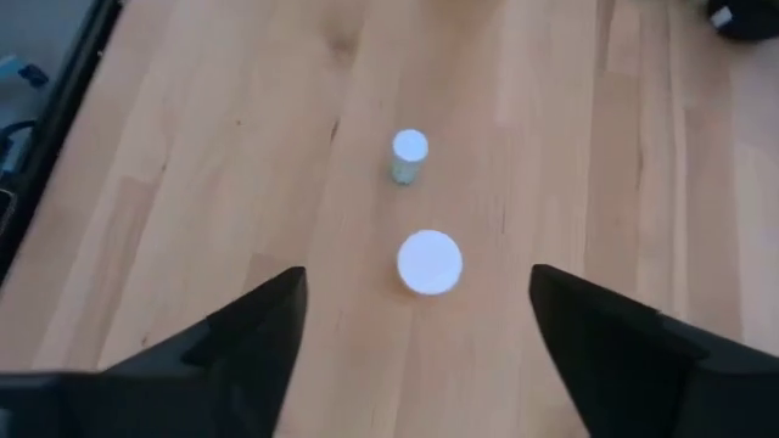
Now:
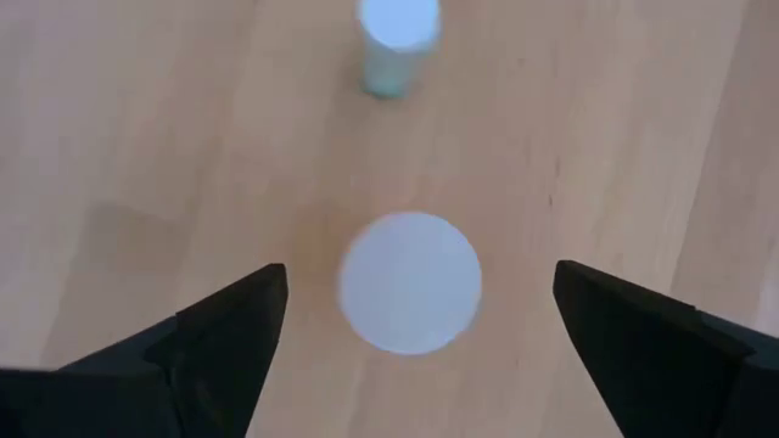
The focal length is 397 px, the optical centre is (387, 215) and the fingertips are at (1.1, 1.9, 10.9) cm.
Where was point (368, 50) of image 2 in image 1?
[396, 163]
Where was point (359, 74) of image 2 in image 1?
[390, 174]
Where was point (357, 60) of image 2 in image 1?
[386, 167]
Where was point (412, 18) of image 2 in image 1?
[416, 148]
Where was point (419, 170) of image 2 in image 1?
[427, 220]
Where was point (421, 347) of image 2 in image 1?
[437, 289]
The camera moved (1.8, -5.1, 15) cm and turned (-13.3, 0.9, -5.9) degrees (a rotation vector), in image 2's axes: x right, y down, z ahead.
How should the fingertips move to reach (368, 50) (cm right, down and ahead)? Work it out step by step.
Same point in image 1: (396, 163)
Lens distortion: small
Without the rotation = (396, 163) rotated by (13.3, -0.9, 5.9) degrees = (401, 66)
Shift in x = 401 − 368 = 33 px
Pixels from centre = 401 − 387 = 14 px
Depth = (focal length × move right − pixels from centre × move ahead) ÷ shift = (397 × 1.8 − 14 × 15) ÷ 33 = (714.6 − 210) ÷ 33 = 504.6 ÷ 33 = 15.3 cm
Right of the camera = (x − centre x) × depth ÷ focal length = (368 − 387) × 15.3 ÷ 397 = -0.7 cm
Down from the camera = (y − centre y) × depth ÷ focal length = (50 − 215) × 15.3 ÷ 397 = -6.4 cm
Offset = (right, down, depth) − fingertips = (-0.7, -6.4, 15.3) − (1.1, 1.9, 10.9) = (-1.8, -8.3, 4.4) cm
Between the fingers? no
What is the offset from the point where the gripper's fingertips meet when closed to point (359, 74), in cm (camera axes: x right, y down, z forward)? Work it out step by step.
Same point in image 1: (390, 174)
Lens distortion: small
Without the rotation = (390, 174) rotated by (13.3, -0.9, 5.9) degrees = (393, 77)
Shift in x = 393 − 359 = 34 px
Pixels from centre = 393 − 387 = 6 px
Depth = (focal length × move right − pixels from centre × move ahead) ÷ shift = (397 × 1.8 − 6 × 15) ÷ 34 = (714.6 − 90) ÷ 34 = 624.6 ÷ 34 = 18.4 cm
Right of the camera = (x − centre x) × depth ÷ focal length = (359 − 387) × 18.4 ÷ 397 = -1.3 cm
Down from the camera = (y − centre y) × depth ÷ focal length = (74 − 215) × 18.4 ÷ 397 = -6.5 cm
Offset = (right, down, depth) − fingertips = (-1.3, -6.5, 18.4) − (1.1, 1.9, 10.9) = (-2.4, -8.4, 7.5) cm
Between the fingers? no
